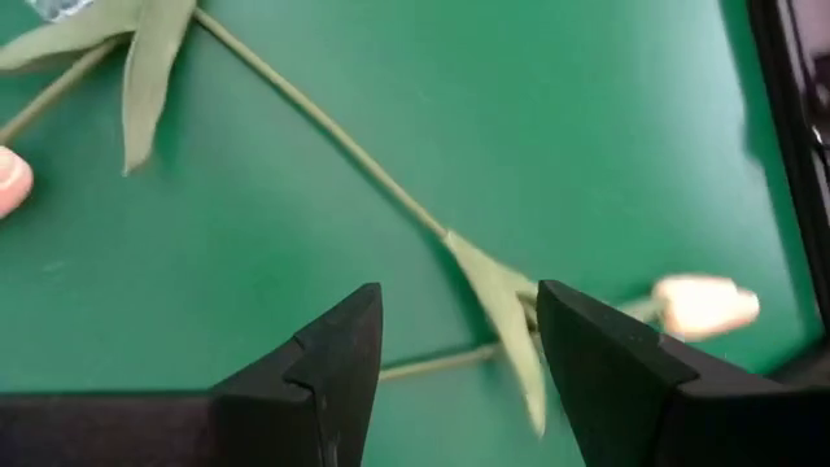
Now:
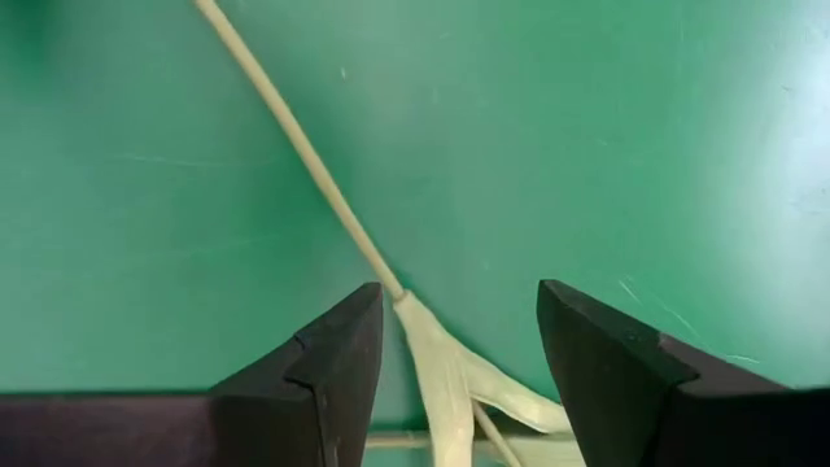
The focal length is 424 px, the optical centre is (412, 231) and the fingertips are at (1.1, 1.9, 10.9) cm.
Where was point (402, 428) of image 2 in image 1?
[471, 345]
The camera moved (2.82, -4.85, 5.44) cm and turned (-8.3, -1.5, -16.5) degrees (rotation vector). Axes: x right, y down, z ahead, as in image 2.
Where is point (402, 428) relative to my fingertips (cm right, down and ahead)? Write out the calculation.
Same point in image 1: (471, 345)
Lens distortion: small
Without the rotation = (471, 345) rotated by (8.3, 1.5, 16.5) degrees = (455, 295)
Disparity in y = 295 - 428 = -133 px
Pixels from centre = 295 - 231 = 64 px
Depth = (focal length · move down - pixels from centre · move ahead) / disparity = (424 · (-4.85) - 64 · 5.44) / (-133) = (-2056.4 - 348.16) / (-133) = -2404.56 / (-133) = 18.1 cm
Right of the camera = (x - centre x) · depth / focal length = (402 - 412) · 18.1 / 424 = -0.4 cm
Down from the camera = (y - centre y) · depth / focal length = (428 - 231) · 18.1 / 424 = 8.4 cm
From the fingertips = (right, down, depth) - fingertips = (-0.4, 8.4, 18.1) - (1.1, 1.9, 10.9) = (-1.5, 6.5, 7.2) cm
If I closed now, would that point be between the fingertips? no
